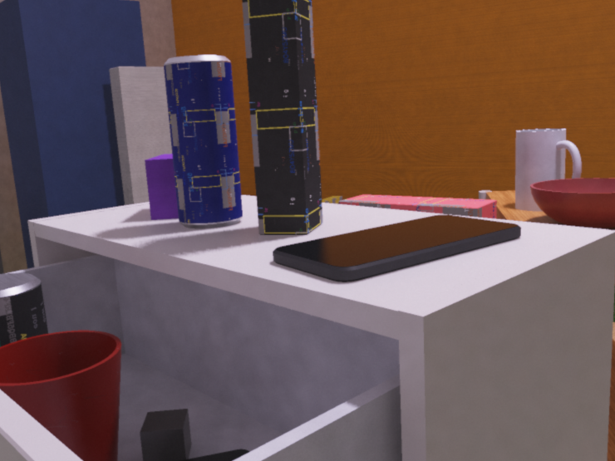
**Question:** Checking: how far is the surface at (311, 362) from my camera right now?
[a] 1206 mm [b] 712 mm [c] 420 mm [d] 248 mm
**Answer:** c

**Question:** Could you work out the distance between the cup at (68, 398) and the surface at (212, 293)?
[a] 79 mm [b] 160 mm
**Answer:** b

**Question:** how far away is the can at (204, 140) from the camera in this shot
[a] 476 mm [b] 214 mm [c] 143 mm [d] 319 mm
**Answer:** a

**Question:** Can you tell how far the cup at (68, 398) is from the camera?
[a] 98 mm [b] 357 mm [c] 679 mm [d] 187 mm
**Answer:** b

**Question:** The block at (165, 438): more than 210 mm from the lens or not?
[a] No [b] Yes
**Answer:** b

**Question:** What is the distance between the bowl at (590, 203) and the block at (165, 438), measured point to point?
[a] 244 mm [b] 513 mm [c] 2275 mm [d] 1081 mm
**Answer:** b

